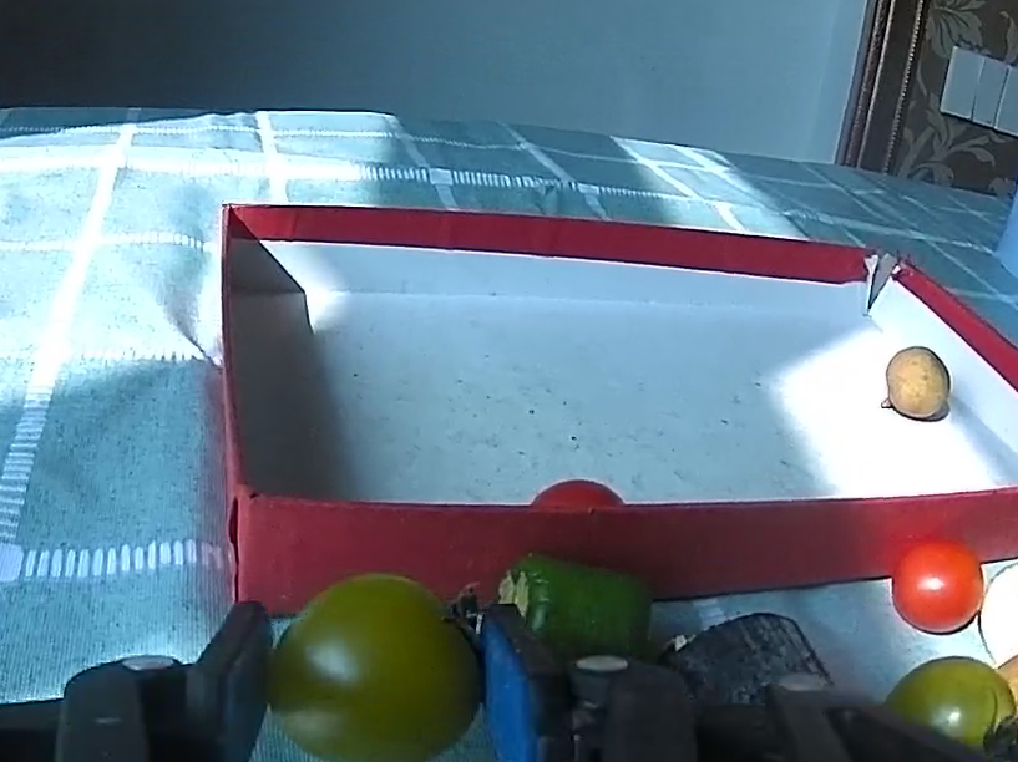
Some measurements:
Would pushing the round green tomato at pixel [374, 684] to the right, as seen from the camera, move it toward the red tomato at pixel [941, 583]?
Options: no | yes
yes
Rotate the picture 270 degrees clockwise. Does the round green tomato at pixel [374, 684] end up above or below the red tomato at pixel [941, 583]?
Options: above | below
below
